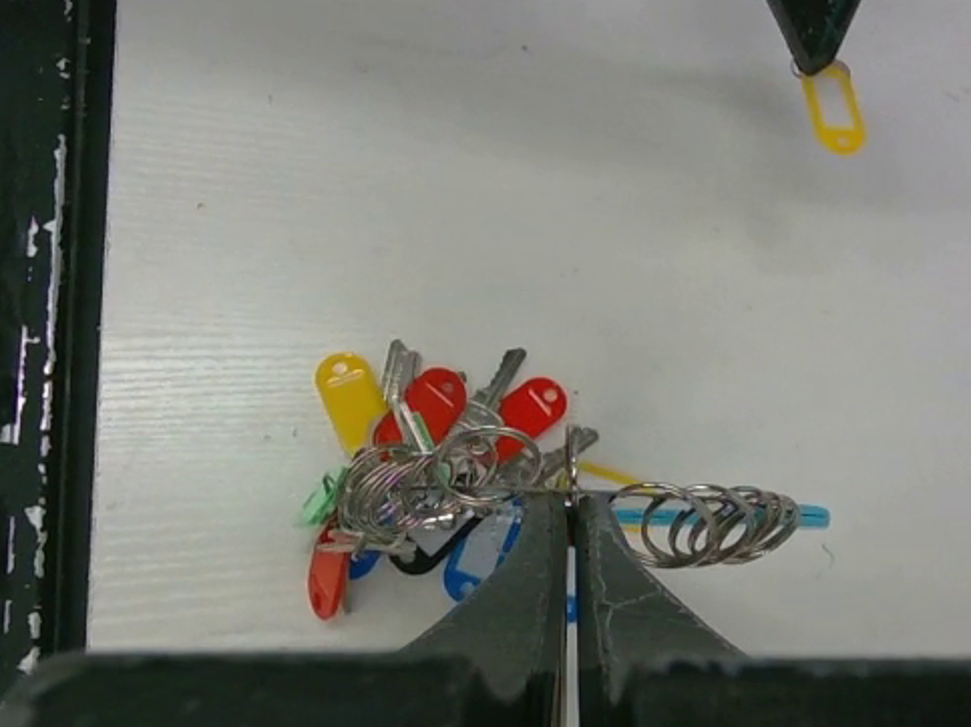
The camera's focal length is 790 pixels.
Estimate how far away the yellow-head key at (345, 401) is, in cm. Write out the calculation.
True size ≈ 2.2 cm
Endpoints: (326, 410), (377, 388)
Size in the image = √((377 - 326)² + (410 - 388)²) = 56 px
Distance from the camera = focal length · true size / size in the image = 790 · 2.2 / 56 = 31.0 cm
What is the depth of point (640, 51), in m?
0.399
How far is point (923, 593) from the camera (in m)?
0.381
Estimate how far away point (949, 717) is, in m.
0.033
